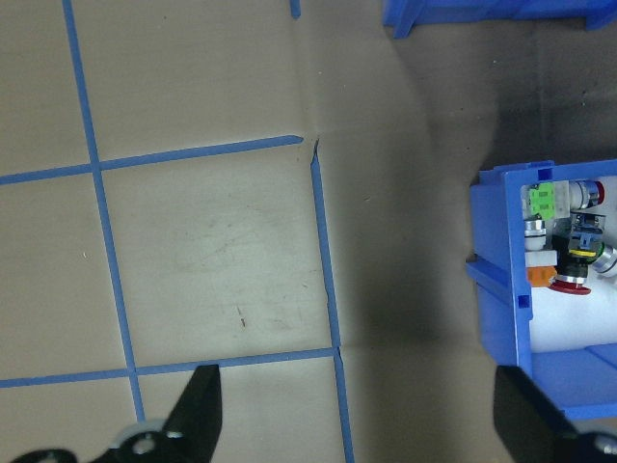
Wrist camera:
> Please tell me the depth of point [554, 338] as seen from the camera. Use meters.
0.475 m
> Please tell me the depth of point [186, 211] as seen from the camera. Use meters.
0.492 m
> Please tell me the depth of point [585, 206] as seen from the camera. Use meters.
0.412 m
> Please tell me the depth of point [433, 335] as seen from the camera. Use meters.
0.492 m
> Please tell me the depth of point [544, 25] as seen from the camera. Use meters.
0.446 m
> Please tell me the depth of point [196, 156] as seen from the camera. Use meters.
0.484 m
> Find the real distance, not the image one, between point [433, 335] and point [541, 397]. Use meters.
0.386 m
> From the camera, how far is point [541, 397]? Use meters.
0.118 m
